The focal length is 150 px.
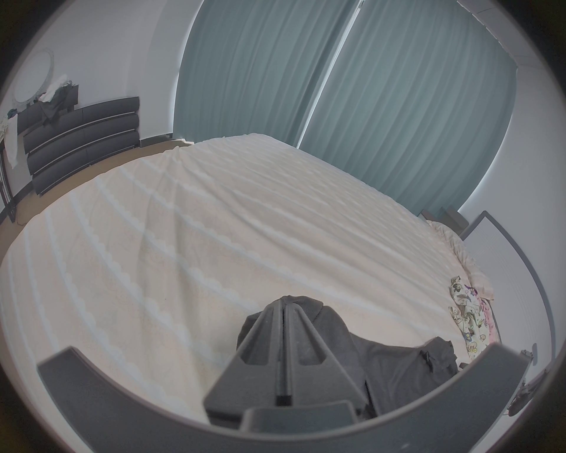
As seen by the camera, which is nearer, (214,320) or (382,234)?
(214,320)

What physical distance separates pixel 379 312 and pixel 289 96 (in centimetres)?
149.3

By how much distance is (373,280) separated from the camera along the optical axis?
0.295m

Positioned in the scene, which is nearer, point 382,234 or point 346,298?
point 346,298

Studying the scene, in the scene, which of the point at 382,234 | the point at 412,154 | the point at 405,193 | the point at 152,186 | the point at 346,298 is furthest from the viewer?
the point at 405,193

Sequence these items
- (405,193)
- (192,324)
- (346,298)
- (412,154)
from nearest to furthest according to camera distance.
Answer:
(192,324), (346,298), (412,154), (405,193)

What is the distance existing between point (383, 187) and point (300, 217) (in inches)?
50.54

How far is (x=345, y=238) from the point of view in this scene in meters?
0.375

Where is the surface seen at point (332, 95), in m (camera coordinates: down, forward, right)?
(-1.033, 0.950, 0.399)

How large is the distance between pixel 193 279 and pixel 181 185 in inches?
9.59

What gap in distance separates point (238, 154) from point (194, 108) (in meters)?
1.473

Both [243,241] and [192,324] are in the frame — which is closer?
[192,324]

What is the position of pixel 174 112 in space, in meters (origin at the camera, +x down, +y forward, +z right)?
(-1.376, 1.334, -1.296)

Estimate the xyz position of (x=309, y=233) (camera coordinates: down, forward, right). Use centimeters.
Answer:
(1.6, 34.0, 6.0)

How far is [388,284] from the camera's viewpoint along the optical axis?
302mm

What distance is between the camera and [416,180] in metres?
1.089

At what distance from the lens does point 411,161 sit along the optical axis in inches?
40.19

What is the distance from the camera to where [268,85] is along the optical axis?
3.356 ft

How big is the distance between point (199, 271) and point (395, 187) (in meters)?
1.593

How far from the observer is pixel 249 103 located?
1.158 metres

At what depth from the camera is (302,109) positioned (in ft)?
3.539

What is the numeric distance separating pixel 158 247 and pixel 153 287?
64mm

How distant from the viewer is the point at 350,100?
0.930 meters
